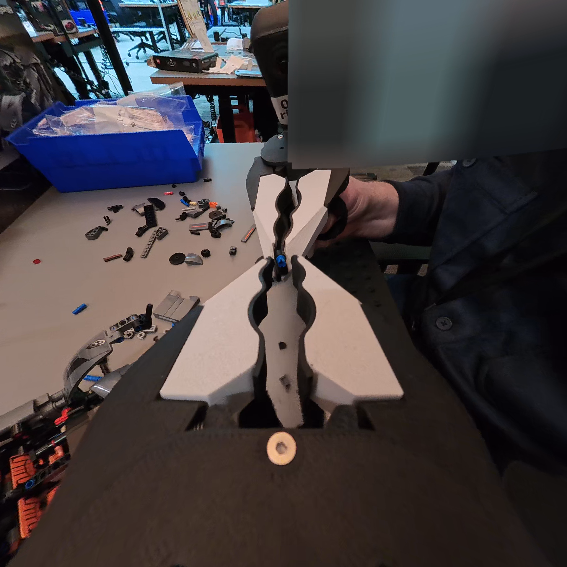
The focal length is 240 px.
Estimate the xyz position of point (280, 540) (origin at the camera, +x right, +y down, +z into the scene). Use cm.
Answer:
(0.0, 4.1, 3.8)

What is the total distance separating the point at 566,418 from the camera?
0.173m

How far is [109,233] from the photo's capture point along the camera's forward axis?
39.6 centimetres

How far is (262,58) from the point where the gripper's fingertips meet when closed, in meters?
0.147

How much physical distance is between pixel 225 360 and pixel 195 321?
22mm

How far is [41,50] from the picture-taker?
1906mm

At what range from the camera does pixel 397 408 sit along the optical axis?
6.0 cm

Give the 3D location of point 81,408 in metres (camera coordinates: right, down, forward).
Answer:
(-0.167, 0.104, 0.197)

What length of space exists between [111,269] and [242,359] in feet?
1.200

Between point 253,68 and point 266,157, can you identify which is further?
point 253,68

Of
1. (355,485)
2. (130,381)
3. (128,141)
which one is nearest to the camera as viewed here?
(355,485)

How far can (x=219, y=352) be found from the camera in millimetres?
75

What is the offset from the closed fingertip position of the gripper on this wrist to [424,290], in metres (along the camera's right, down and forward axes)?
(0.177, 0.025, 0.147)

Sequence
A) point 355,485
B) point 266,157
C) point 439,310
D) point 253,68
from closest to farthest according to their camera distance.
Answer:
point 355,485 < point 266,157 < point 439,310 < point 253,68

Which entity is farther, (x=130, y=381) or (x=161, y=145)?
(x=161, y=145)

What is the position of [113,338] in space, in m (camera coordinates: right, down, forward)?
(-0.142, 0.046, 0.198)

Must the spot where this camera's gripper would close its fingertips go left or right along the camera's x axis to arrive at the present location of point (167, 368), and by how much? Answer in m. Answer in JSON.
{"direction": "left", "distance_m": 0.034}

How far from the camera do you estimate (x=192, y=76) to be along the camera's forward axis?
1.305 meters

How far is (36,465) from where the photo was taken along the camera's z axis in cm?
17.8

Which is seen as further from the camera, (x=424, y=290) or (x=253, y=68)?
(x=253, y=68)

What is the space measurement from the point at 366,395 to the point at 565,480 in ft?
0.615

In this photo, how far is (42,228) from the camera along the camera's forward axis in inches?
15.87

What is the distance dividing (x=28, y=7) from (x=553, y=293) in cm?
349.4

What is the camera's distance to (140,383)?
6.6 centimetres

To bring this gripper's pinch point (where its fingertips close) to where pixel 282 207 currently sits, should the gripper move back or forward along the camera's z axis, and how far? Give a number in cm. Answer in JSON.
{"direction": "forward", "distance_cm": 4.9}

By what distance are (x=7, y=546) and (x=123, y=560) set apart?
0.760 feet

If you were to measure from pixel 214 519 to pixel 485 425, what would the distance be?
27.8 centimetres
